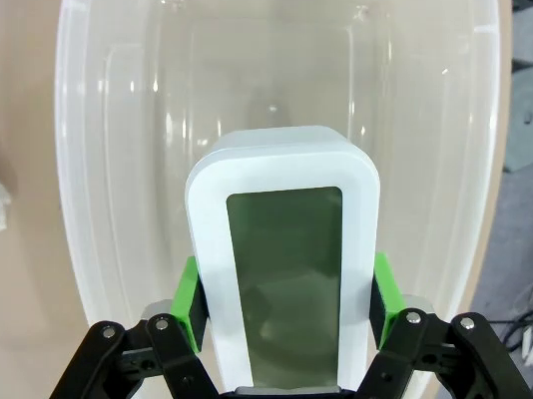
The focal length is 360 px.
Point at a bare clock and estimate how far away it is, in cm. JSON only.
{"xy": [282, 251], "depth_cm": 12.0}
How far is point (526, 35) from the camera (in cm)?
117.7
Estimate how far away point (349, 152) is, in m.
0.11
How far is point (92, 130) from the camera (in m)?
0.16
